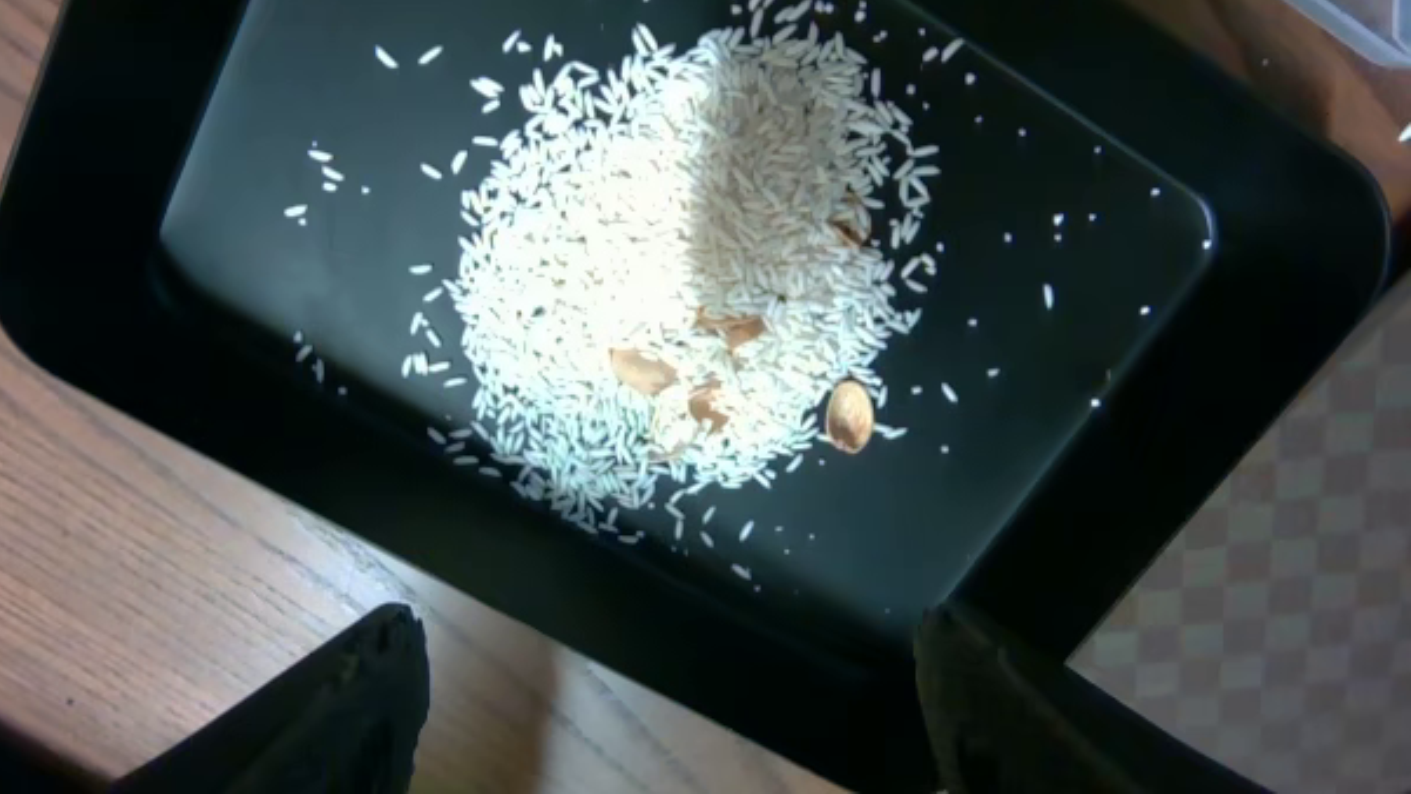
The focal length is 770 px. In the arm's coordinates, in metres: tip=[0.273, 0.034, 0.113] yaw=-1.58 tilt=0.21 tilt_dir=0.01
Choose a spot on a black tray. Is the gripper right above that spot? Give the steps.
Black tray: pixel (156, 290)
Spot straight below the gripper: (665, 393)
Gap right in the picture ≈ -0.141 m
Gap up in the picture ≈ 0.026 m
Picture right, in the arm's axes = (cos(yaw), sin(yaw)) = (cos(-1.58), sin(-1.58)) = (-0.009, -1.000)
Picture up, in the arm's axes = (-sin(yaw), cos(yaw)) = (1.000, -0.009)
Move = gap right × picture right + gap up × picture up = -0.141 × (-0.009, -1.000) + 0.026 × (1.000, -0.009) = (0.027, 0.141) m
Target = tip + move = (0.273, 0.034) + (0.027, 0.141) = (0.300, 0.175) m
Length of the move = √(0.027² + 0.141²) = 0.144 m
Lined up (within 0.02 m)? 0.144 ≥ 0.02, so no
